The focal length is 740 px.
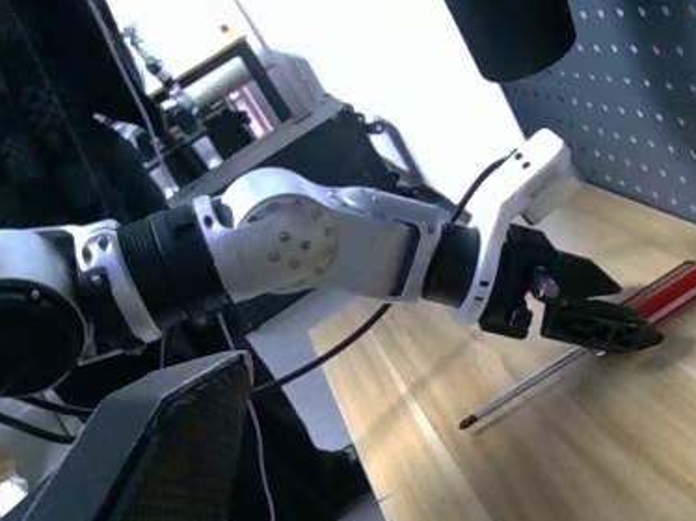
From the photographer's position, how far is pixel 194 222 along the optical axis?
0.39 m

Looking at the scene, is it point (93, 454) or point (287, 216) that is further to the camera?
point (287, 216)

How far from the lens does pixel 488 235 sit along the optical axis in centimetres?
40.1

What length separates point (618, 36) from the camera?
464 mm

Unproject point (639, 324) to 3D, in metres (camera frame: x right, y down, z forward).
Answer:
(0.173, 0.038, 0.417)

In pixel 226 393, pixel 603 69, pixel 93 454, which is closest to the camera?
pixel 93 454

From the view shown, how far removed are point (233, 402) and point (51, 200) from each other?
2.520 ft

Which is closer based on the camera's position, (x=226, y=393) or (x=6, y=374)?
(x=226, y=393)

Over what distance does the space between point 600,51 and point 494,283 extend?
7.90 inches

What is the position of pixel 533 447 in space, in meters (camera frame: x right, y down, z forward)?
(0.106, 0.107, 0.403)

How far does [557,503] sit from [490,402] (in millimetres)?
105

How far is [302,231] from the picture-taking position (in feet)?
1.27

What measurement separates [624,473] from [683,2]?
24.9cm

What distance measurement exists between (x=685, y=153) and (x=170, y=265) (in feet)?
1.09

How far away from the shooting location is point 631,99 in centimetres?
49.6

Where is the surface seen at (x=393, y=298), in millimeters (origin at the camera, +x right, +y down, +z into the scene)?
(27, 23, 429)

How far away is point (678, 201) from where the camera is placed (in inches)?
20.27

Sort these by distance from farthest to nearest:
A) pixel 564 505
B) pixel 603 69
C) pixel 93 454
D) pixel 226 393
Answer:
pixel 603 69 → pixel 564 505 → pixel 226 393 → pixel 93 454

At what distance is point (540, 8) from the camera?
0.41m

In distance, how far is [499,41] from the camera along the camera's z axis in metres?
0.42

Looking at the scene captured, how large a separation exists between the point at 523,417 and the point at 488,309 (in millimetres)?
72

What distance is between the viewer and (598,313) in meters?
0.41
